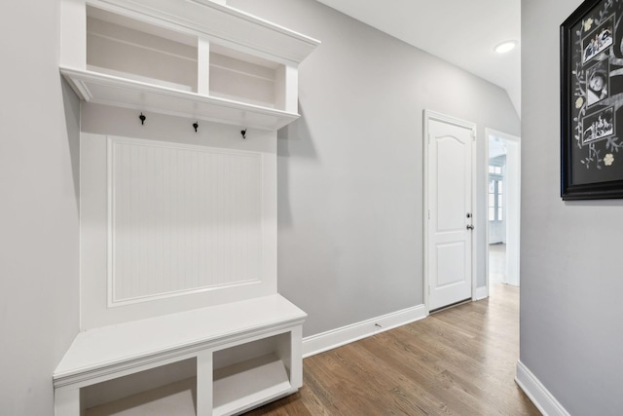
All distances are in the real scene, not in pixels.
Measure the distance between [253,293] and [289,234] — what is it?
478 mm

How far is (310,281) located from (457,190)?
209cm

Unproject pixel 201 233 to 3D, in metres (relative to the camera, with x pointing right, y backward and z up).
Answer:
(-0.68, -1.68, -0.16)

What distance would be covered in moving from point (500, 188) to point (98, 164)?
33.0 ft

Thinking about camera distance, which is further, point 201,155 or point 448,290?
point 448,290

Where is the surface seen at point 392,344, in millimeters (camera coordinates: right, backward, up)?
(678, -2270, -1137)

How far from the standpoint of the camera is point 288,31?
152 cm

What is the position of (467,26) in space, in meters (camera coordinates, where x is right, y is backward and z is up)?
(1.40, -2.44, 1.63)

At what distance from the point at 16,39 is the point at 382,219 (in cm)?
238

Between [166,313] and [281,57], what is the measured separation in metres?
1.65

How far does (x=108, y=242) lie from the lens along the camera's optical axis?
1437 mm

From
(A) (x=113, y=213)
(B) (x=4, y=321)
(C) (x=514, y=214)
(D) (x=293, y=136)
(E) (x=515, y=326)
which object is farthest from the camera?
(C) (x=514, y=214)

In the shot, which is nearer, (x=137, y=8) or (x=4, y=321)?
(x=4, y=321)

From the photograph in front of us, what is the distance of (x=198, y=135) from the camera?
166 cm

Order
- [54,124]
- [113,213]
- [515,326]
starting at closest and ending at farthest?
[54,124]
[113,213]
[515,326]

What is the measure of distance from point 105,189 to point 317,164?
135cm

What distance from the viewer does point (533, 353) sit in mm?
1617

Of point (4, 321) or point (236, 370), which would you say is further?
point (236, 370)

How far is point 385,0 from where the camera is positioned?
214 centimetres

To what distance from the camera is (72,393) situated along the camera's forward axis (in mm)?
1079

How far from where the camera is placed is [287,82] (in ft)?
5.46

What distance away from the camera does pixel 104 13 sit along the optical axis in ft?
4.32

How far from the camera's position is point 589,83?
3.88ft
